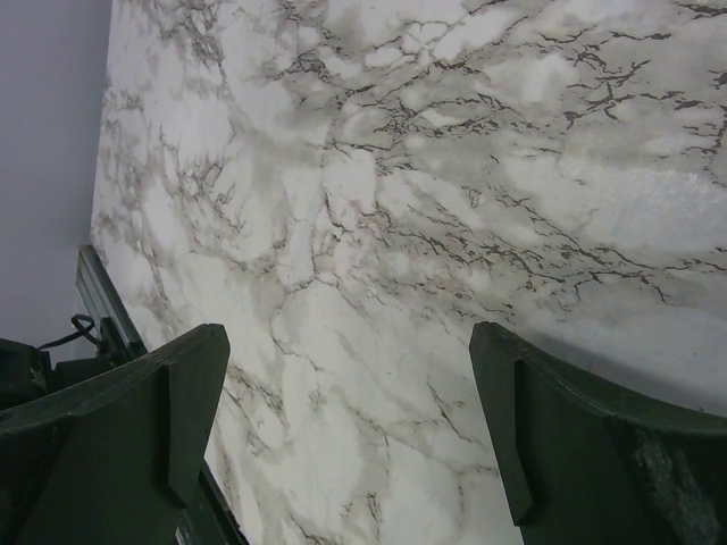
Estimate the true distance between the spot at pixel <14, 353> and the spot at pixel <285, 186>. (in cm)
37.2 cm
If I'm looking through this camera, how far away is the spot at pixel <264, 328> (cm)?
28.7 cm
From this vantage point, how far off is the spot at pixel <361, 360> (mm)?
218 mm
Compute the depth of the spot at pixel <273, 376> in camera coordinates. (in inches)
11.0 in
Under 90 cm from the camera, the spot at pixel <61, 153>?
Yes
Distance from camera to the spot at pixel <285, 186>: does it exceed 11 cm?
Yes
